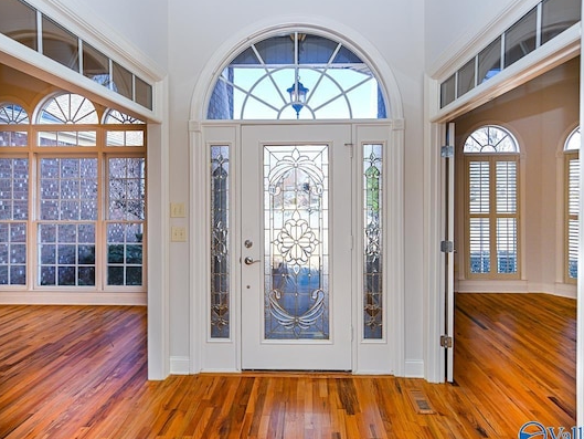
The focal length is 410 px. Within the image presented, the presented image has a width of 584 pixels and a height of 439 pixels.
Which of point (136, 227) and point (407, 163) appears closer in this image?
point (407, 163)

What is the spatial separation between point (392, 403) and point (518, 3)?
2.57 m

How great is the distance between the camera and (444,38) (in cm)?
306

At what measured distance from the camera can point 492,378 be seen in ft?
11.3

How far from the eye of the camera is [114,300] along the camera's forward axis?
5.76 metres

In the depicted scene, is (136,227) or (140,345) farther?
(136,227)

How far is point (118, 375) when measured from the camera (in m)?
3.38

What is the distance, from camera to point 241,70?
3.53 meters

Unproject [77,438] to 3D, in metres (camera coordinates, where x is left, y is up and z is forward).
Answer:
(1.31, -1.33, 2.43)

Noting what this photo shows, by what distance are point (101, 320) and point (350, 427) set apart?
364 cm

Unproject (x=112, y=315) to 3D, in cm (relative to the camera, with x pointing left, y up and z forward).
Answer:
(233, -125, 520)

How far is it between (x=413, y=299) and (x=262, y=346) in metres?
1.33

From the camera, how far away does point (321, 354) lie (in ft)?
11.4

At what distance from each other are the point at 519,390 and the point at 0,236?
659cm

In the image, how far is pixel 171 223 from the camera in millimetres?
3422

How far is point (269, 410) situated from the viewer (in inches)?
111

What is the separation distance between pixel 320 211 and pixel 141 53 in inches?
72.1

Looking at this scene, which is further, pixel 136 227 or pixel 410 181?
pixel 136 227

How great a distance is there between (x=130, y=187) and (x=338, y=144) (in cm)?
367

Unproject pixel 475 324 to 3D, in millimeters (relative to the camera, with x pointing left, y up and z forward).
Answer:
(-2181, -1253, 4995)

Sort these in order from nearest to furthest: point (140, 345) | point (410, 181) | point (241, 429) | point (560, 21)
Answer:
point (560, 21) → point (241, 429) → point (410, 181) → point (140, 345)

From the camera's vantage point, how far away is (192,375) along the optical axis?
339cm

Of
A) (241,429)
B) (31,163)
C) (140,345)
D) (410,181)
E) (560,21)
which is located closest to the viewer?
(560,21)
